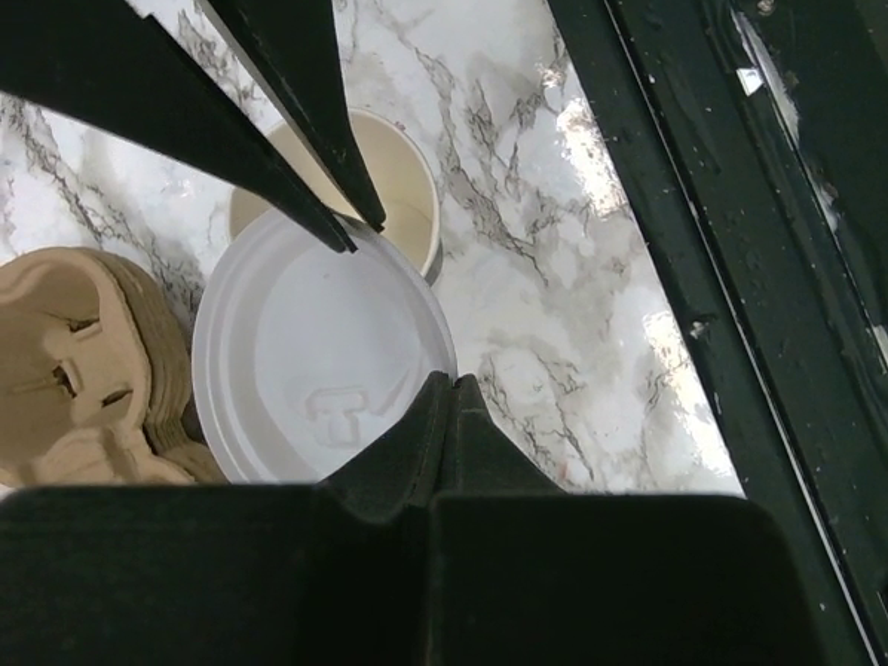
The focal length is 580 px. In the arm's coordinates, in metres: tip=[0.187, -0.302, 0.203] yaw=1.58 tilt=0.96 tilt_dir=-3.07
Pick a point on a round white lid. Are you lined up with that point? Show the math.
Round white lid: at (321, 347)
Spot straight below the gripper: (497, 376)
Error right in the picture ≈ -0.041 m
Error up in the picture ≈ 0.011 m
Picture right, in the arm's axes = (cos(yaw), sin(yaw)) = (cos(1.58), sin(1.58)) = (-0.009, 1.000)
Picture up, in the arm's axes = (-sin(yaw), cos(yaw)) = (-1.000, -0.009)
Move = error right × picture right + error up × picture up = -0.041 × (-0.009, 1.000) + 0.011 × (-1.000, -0.009) = (-0.011, -0.041) m
New position = tip + move = (0.187, -0.302) + (-0.011, -0.041) = (0.176, -0.343) m
Length of the move = √((-0.011)² + (-0.041)²) = 0.042 m
Lined up (within 0.02 m)? 0.042 ≥ 0.02, so no
